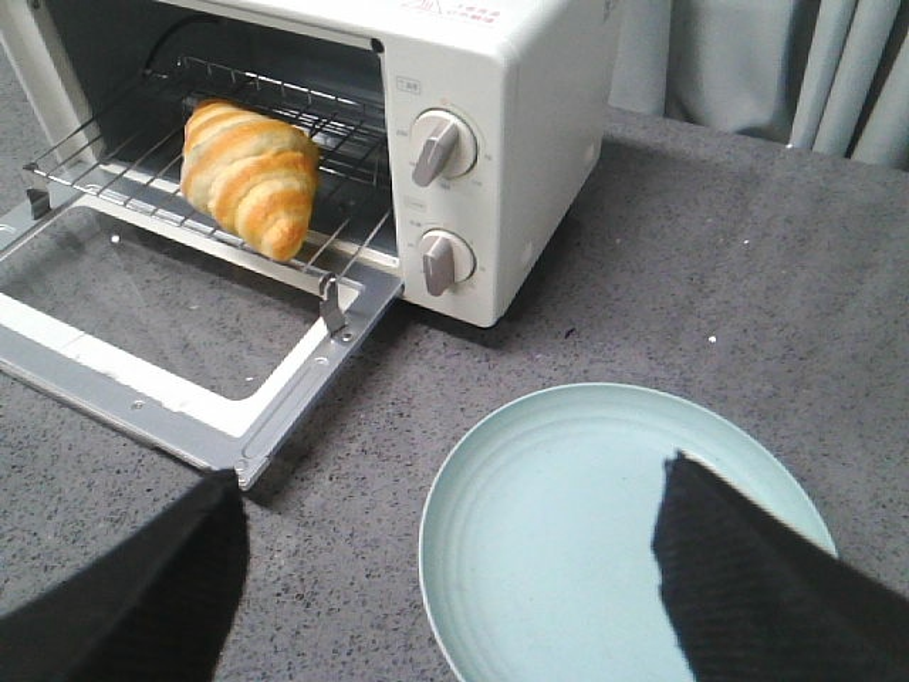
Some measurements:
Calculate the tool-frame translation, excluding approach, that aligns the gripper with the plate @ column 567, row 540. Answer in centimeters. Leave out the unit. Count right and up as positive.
(+5.7, -15.9)

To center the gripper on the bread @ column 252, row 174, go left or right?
left

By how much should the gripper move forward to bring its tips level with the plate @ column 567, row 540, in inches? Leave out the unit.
7.8

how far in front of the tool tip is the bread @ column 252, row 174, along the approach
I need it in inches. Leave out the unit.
12.0

